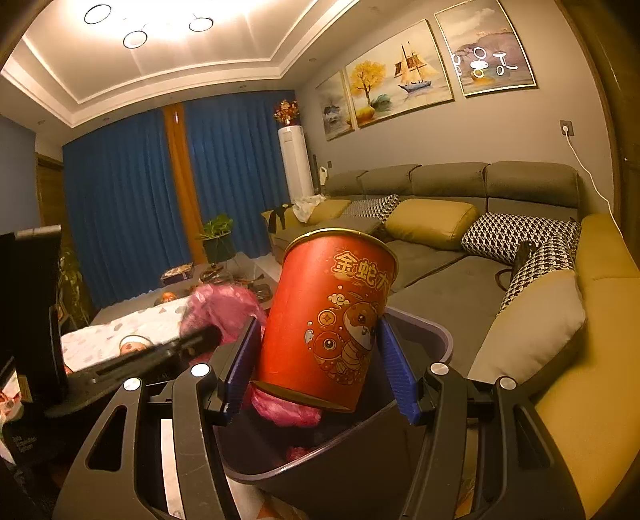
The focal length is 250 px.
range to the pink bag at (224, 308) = 7.3 inches
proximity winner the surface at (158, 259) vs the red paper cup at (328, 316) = the red paper cup at (328, 316)
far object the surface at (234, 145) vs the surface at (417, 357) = the surface at (234, 145)
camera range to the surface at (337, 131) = 103.5 inches
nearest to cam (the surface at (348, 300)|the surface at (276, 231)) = the surface at (348, 300)
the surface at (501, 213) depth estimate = 43.4 inches
